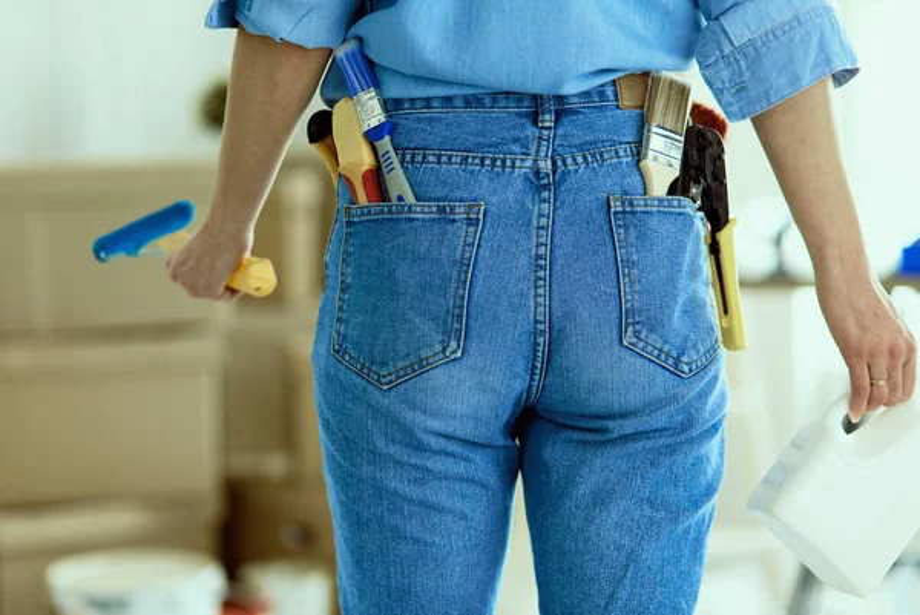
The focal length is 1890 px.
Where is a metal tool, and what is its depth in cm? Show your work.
Location: (719, 221)
Edge pixels: (695, 124), (738, 348)
Apparent size = sqrt((738 - 695)^2 + (348 - 124)^2) = 228 px
Actual size ≈ 19.3 cm
Distance from the camera = focal length * actual size / apparent size = 1890 * 19.3 / 228 = 160.0 cm
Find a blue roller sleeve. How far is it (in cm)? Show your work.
Location: (143, 232)
Edge pixels: (94, 253), (193, 207)
Apparent size = sqrt((193 - 94)^2 + (253 - 207)^2) = 109 px
Actual size ≈ 11.2 cm
Distance from the camera = focal length * actual size / apparent size = 1890 * 11.2 / 109 = 194.2 cm
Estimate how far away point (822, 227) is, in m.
1.568
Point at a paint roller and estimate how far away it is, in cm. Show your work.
Location: (172, 240)
Edge pixels: (103, 235), (275, 276)
Apparent size = sqrt((275 - 103)^2 + (276 - 235)^2) = 177 px
Actual size ≈ 18.0 cm
Distance from the camera = focal length * actual size / apparent size = 1890 * 18.0 / 177 = 192.2 cm
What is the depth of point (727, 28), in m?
1.550
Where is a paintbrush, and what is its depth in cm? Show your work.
Location: (664, 131)
Edge pixels: (657, 195), (670, 75)
Apparent size = sqrt((670 - 657)^2 + (195 - 75)^2) = 121 px
Actual size ≈ 9.8 cm
Distance from the camera = focal length * actual size / apparent size = 1890 * 9.8 / 121 = 153.1 cm
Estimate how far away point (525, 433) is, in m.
1.607
